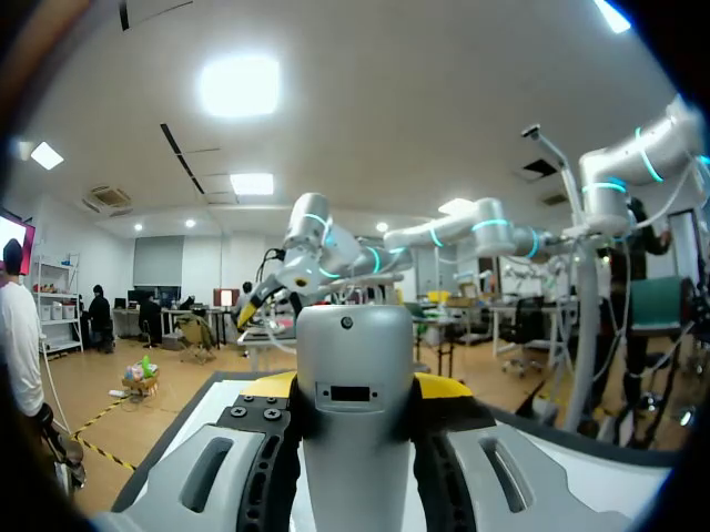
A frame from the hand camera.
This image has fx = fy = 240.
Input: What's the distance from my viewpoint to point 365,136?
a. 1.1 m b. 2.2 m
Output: b
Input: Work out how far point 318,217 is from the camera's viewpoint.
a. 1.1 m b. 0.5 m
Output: b
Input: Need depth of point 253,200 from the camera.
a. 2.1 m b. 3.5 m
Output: b
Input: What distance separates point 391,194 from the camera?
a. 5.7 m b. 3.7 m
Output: b
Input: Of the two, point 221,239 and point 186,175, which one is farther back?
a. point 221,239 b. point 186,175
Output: a
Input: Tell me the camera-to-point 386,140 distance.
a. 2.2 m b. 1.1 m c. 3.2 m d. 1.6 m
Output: a
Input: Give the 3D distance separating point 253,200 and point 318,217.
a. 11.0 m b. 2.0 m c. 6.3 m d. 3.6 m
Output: d
